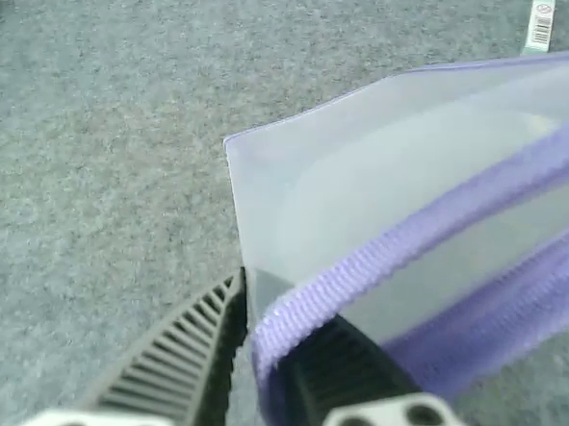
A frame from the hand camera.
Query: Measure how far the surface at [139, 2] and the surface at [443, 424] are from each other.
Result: 44.3 centimetres
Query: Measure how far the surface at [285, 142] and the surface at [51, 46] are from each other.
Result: 26.3 centimetres
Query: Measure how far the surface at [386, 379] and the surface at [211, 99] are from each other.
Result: 29.6 centimetres
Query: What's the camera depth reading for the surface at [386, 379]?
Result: 8.6 centimetres
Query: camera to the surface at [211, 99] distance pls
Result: 34.4 centimetres
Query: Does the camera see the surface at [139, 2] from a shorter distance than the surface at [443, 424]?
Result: No
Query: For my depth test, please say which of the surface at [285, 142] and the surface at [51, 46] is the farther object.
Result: The surface at [51, 46]
